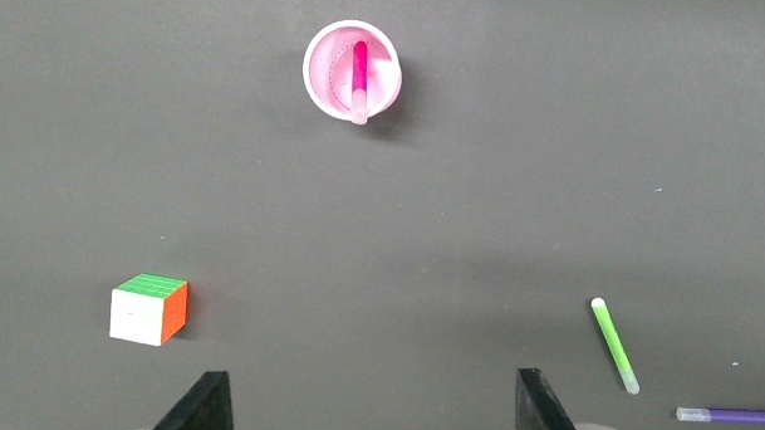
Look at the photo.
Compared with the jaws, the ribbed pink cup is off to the left.
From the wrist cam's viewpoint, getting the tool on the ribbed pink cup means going up.
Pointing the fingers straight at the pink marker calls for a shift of 3.7 cm left and 20.7 cm up.
